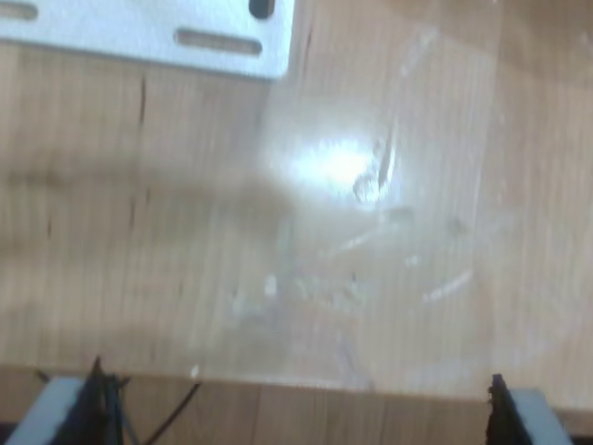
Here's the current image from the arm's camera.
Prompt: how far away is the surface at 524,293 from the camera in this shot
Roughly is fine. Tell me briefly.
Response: From the lens, the surface at 524,293 is about 282 millimeters away.

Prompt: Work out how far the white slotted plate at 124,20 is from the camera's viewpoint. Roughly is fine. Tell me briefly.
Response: In this image, the depth of the white slotted plate at 124,20 is roughly 241 millimeters.

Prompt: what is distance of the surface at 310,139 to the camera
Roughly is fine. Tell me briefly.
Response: The distance from the camera to the surface at 310,139 is 262 millimeters.

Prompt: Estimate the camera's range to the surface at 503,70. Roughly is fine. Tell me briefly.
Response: The surface at 503,70 lies at roughly 273 millimeters from the camera.

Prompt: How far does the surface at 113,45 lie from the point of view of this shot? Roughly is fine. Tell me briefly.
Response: From the lens, the surface at 113,45 is about 242 millimeters away.

